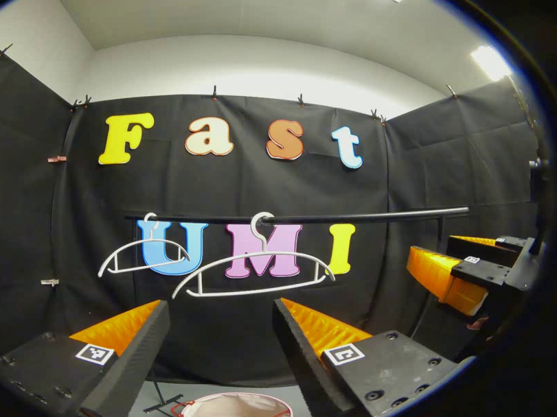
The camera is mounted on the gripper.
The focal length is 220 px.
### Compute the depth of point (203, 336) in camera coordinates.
0.851 m.

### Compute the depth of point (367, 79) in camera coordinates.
1.497 m.

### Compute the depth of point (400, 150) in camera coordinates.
1.222 m.

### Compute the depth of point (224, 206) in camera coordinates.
1.014 m.

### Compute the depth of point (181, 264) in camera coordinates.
0.891 m.

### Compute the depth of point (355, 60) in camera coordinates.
1.538 m.

